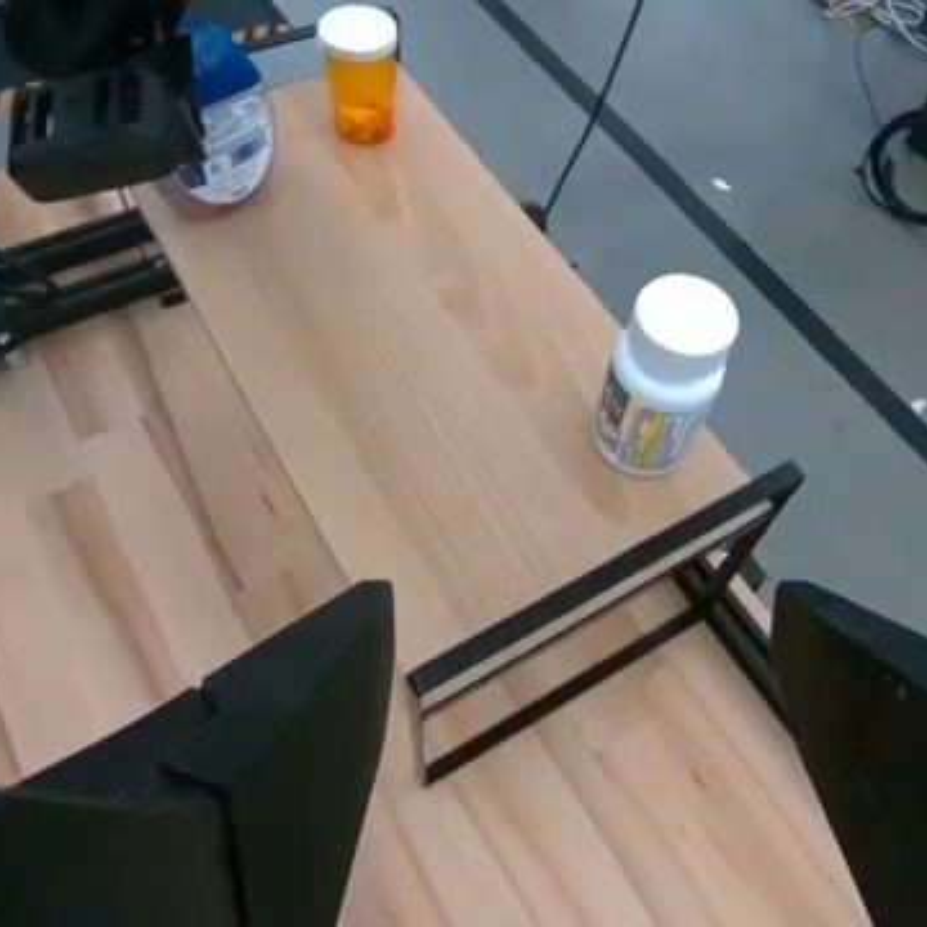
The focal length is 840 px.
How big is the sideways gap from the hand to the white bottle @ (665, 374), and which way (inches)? 2.1 in right.
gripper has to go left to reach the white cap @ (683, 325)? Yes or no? No.
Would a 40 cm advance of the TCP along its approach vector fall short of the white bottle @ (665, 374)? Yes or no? No.
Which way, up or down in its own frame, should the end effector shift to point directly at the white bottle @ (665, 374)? Down.
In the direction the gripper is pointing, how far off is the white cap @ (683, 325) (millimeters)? Approximately 247 mm.
